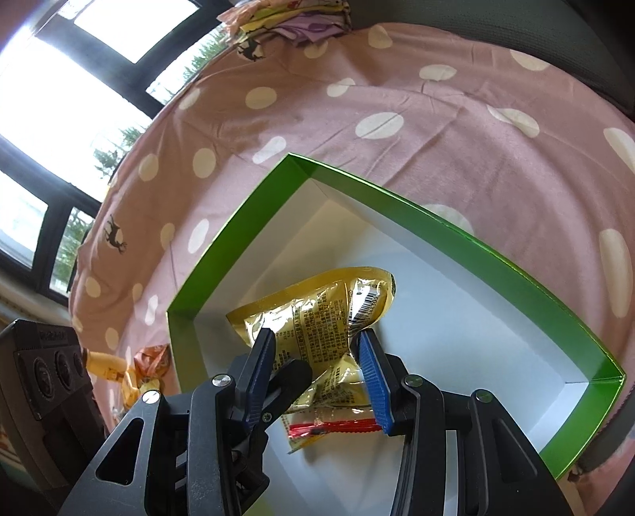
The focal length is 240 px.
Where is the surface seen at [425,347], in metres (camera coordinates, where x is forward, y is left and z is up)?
(0.143, -0.072, -0.049)

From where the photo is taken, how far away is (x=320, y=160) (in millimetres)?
296

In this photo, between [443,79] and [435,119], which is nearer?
[435,119]

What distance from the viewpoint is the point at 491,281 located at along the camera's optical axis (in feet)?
0.317

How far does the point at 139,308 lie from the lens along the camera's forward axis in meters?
0.478

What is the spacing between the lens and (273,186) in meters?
0.210

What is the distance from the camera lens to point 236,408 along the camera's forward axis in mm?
71

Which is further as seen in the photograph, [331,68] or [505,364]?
[331,68]

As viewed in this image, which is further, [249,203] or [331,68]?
[331,68]

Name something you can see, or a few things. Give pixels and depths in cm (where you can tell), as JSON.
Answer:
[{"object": "crumpled gold snack packet", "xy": [317, 305], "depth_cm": 13.1}, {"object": "open green-rimmed box", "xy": [476, 237]}, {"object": "red-and-white packet", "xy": [333, 427], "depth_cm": 13.5}]

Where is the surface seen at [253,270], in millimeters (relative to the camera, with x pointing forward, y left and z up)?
(248, 65, 2)

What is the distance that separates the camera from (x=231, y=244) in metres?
0.219

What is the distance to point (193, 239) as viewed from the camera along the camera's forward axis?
41.1 centimetres

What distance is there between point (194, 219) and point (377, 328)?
423 millimetres

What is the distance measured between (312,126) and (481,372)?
39.1 centimetres

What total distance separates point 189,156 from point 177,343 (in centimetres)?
44.8

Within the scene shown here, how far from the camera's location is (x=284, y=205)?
0.741ft

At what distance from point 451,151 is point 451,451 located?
10.06 inches
